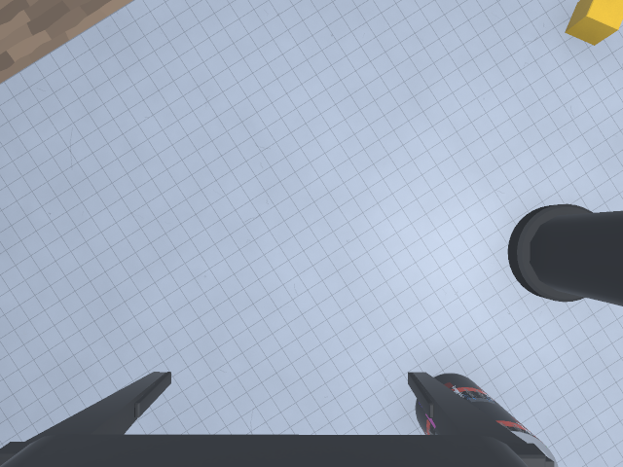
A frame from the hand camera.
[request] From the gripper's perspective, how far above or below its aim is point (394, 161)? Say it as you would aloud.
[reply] Up: five inches.
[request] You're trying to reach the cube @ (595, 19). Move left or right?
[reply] Right.
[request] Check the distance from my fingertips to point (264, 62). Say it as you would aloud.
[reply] Twelve inches.
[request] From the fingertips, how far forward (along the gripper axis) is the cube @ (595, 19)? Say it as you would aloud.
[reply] Eight inches.
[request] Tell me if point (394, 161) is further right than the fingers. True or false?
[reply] True.
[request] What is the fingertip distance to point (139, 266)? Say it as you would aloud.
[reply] Eleven inches.
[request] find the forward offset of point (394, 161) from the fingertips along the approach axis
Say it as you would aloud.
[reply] Nine inches.
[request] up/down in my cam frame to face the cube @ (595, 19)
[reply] Up.
